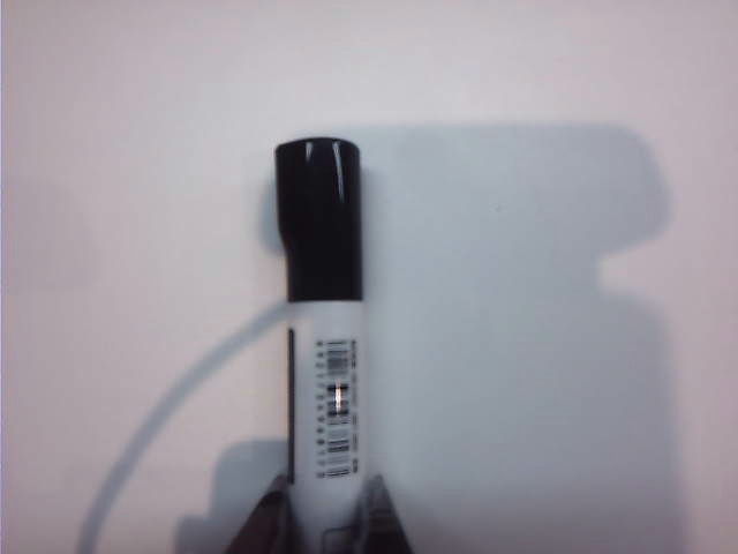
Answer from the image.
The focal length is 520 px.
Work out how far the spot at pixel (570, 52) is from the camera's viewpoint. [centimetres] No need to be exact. It's 11 centimetres away.
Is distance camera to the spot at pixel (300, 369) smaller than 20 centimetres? Yep.
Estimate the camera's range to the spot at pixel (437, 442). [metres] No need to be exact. About 0.11 metres.
